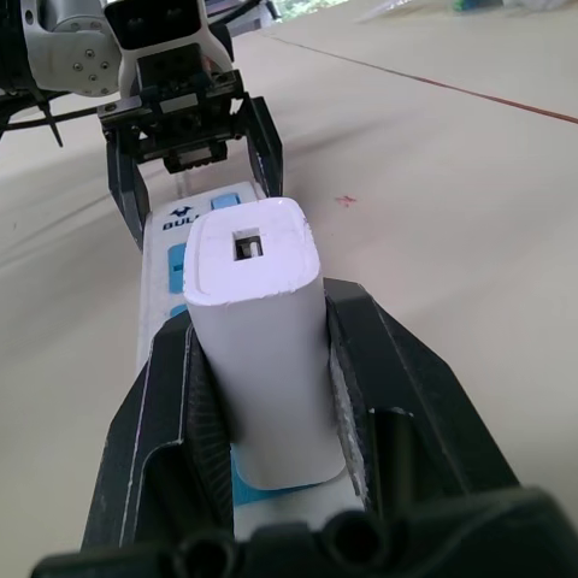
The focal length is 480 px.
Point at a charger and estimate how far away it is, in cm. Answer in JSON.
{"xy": [260, 337], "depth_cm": 7.3}
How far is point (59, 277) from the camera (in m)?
0.268
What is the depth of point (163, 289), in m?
0.156
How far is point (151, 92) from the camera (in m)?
0.223
